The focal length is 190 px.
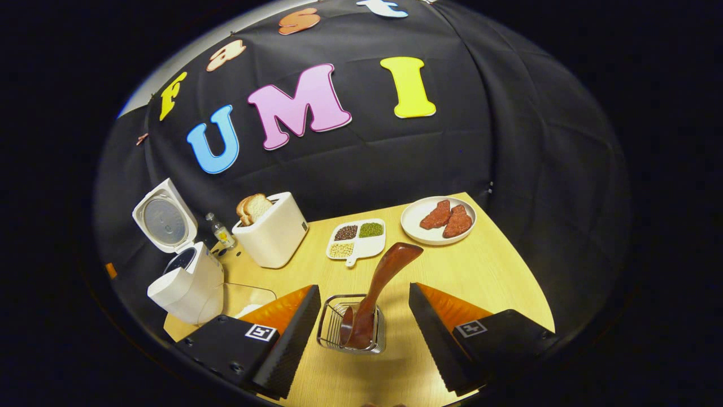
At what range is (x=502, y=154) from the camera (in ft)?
1.768

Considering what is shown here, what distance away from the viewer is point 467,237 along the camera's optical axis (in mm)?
365

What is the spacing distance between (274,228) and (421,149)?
0.568 meters

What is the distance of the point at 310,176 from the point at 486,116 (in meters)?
0.774

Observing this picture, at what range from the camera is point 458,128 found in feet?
1.813

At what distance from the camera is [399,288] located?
0.309m

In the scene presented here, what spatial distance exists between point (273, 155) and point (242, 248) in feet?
1.442

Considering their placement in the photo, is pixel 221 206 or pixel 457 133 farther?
pixel 221 206

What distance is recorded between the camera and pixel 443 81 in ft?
1.491

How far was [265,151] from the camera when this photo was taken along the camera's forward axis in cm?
59.3

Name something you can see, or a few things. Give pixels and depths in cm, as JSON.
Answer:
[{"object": "bench", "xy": [479, 271], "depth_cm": 27.6}]

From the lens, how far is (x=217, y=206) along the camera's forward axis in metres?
0.693

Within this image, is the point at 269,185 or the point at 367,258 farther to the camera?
the point at 269,185

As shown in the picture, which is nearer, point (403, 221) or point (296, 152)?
point (403, 221)

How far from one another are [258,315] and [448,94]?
0.787 m

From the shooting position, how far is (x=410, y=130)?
1.866 ft

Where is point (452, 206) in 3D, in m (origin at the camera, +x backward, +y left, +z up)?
(-0.469, -0.257, 0.006)

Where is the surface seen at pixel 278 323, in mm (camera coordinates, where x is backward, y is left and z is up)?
(-76, 49, -76)
